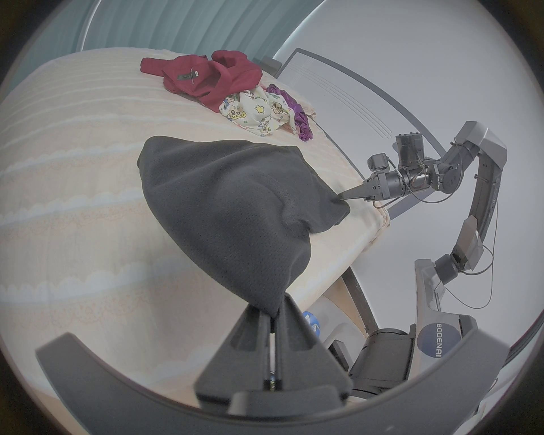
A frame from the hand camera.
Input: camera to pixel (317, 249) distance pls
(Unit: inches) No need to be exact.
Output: 8
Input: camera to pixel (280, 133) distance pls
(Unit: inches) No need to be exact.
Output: 16
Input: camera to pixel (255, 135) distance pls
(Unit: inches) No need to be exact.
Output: 12
